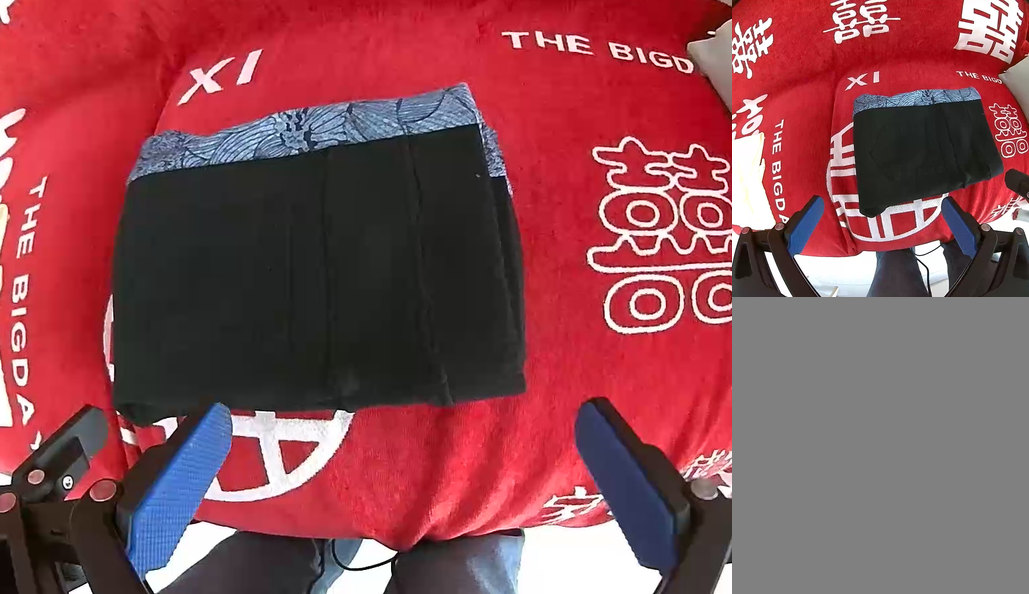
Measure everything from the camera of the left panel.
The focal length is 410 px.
The estimated distance from the surface at x=419, y=162 to the red sofa cover at x=545, y=430 is 20 centimetres.
In camera coordinates, the surface at x=202, y=222 has a depth of 25 centimetres.
The surface at x=333, y=420 appears at a camera distance of 28 centimetres.
Between the surface at x=576, y=230 and the surface at x=308, y=314, the nearer to the camera turns out to be the surface at x=308, y=314.
The depth of the red sofa cover at x=545, y=430 is 26 centimetres.
In camera coordinates, the surface at x=419, y=162 has a depth of 22 centimetres.
Relative to the camera, the surface at x=535, y=144 sits at a depth of 29 centimetres.
The depth at the surface at x=626, y=11 is 29 centimetres.
